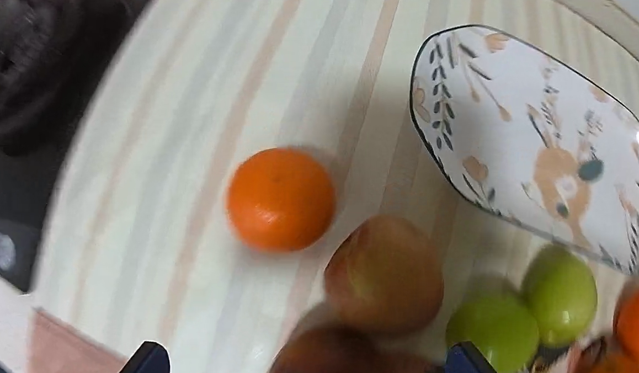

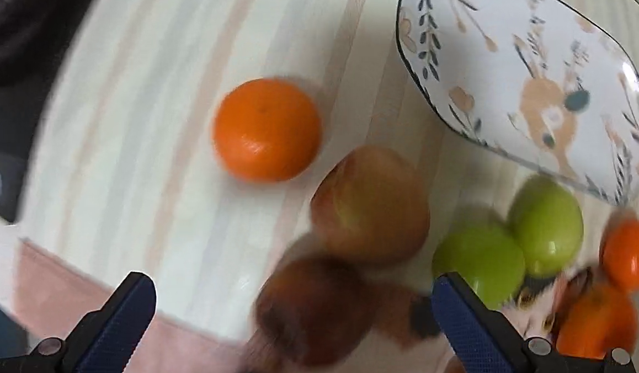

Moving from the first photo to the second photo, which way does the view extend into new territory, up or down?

Down.

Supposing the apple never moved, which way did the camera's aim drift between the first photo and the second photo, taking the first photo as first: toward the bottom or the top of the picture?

The bottom.

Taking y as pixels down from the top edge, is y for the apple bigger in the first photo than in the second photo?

Yes.

